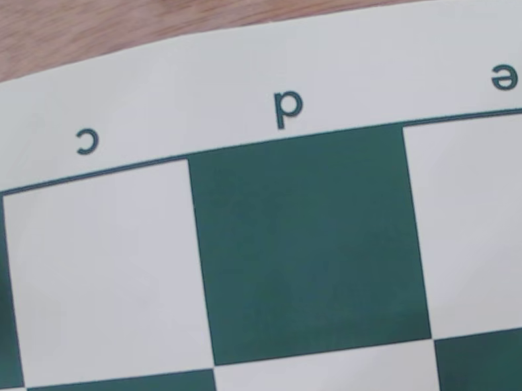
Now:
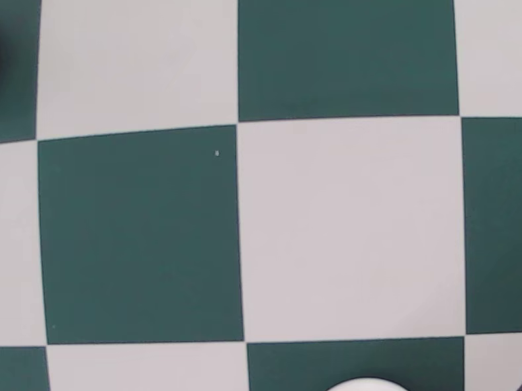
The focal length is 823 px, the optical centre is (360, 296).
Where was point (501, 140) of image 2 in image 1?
[476, 356]
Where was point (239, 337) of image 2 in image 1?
out of view
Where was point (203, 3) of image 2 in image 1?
[164, 243]
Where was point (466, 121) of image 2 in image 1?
[439, 343]
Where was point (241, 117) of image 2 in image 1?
[217, 361]
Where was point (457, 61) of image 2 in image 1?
[424, 280]
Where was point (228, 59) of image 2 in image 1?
[197, 301]
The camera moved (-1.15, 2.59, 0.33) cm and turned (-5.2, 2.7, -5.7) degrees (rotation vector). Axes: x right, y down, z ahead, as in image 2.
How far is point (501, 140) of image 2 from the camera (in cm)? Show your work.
In image 1: (476, 356)
Lens distortion: too large to triangulate
Estimated depth ≈ 13.6 cm
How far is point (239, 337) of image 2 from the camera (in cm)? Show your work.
In image 1: out of view, so can't triangulate
Estimated depth ≈ 13.9 cm
